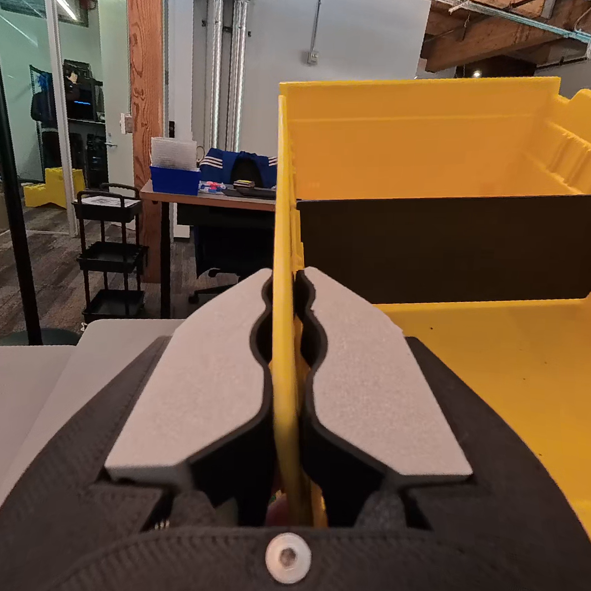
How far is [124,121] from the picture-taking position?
7.926ft

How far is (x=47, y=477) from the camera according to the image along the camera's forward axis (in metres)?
0.061

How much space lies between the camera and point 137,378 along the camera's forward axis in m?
0.081

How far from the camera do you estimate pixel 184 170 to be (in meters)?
1.574

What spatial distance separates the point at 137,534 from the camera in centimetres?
5.3

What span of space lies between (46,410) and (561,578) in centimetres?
49.1

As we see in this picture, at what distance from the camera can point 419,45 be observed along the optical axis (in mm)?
4533

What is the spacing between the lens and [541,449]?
0.575 feet

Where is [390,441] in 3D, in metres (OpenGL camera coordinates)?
(0.018, -0.027, -0.068)

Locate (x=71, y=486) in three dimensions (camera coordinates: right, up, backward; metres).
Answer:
(-0.037, -0.032, -0.060)

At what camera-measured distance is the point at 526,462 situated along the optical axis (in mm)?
65

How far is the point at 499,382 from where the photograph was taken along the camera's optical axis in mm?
200

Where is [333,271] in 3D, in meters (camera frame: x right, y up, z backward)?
(0.022, 0.014, -0.216)
